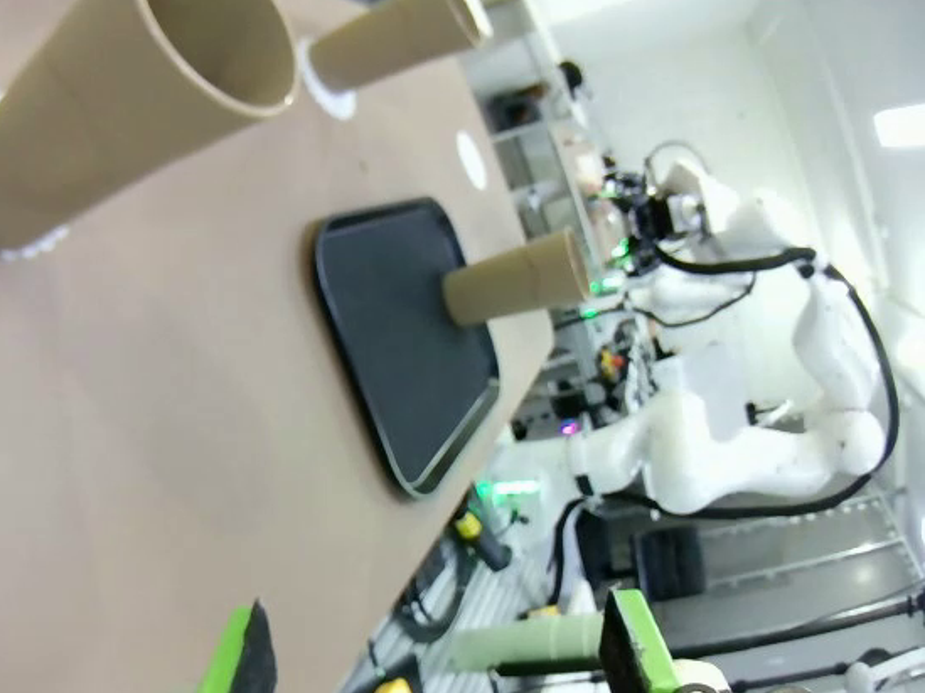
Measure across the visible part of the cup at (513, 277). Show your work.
Physical size ≈ 6.6 cm
Opposite edges: (508, 252), (520, 310)
Size in the image = √((520 - 508)² + (310 - 252)²) = 59 px
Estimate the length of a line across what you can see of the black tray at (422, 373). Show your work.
Physical size ≈ 26.2 cm
Opposite edges: (369, 210), (454, 459)
Size in the image = √((454 - 369)² + (459 - 210)²) = 263 px
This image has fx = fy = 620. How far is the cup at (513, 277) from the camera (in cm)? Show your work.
Distance from the camera = focal length × physical size / size in the image = 620 × 6.6 / 59 = 69.4 cm
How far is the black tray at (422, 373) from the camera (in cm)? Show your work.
Distance from the camera = focal length × physical size / size in the image = 620 × 26.2 / 263 = 61.8 cm
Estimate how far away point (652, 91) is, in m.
4.045
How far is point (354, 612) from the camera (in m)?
0.442
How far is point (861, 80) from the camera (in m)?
2.455
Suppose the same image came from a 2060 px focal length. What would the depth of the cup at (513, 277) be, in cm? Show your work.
Distance from the camera = focal length × physical size / size in the image = 2060 × 6.6 / 59 = 230.4 cm
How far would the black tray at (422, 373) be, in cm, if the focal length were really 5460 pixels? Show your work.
Distance from the camera = focal length × physical size / size in the image = 5460 × 26.2 / 263 = 543.9 cm
